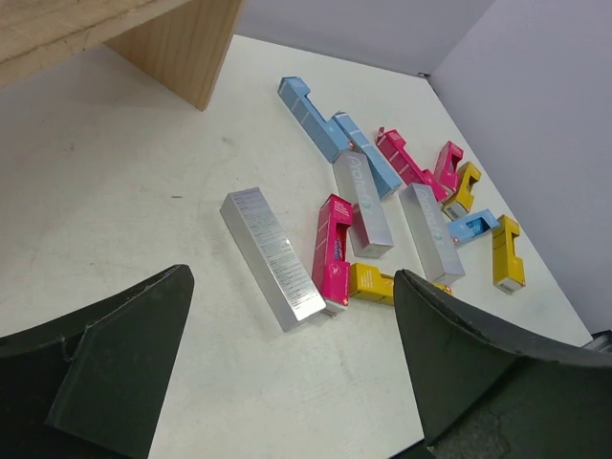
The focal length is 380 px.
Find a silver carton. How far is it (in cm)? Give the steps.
Location: (288, 287)
Endpoints: (232, 192), (304, 317)
Span in the image = √((304 − 232)² + (317 − 192)²) = 144 px
Actual span ≈ 16.5 cm
Distance = focal length × actual span ÷ span in the image = 380 × 16.5 ÷ 144 = 43.5 cm
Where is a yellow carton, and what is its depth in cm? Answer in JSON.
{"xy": [509, 270], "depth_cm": 63.2}
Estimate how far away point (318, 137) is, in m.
0.609
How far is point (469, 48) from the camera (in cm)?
92.6
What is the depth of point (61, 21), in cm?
21.8
